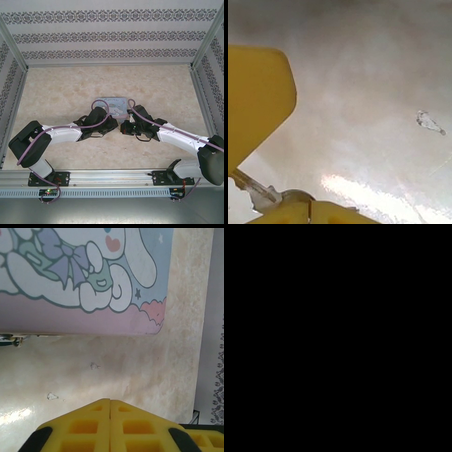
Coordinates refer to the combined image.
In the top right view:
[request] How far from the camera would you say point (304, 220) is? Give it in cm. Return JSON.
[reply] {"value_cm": 8.2}
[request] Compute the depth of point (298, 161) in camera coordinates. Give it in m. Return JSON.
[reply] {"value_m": 0.193}
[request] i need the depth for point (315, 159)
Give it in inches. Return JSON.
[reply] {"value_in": 7.4}
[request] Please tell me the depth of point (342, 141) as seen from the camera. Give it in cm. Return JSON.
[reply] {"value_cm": 18.0}
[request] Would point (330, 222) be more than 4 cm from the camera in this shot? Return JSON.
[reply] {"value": true}
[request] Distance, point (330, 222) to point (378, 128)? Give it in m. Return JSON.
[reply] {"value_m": 0.090}
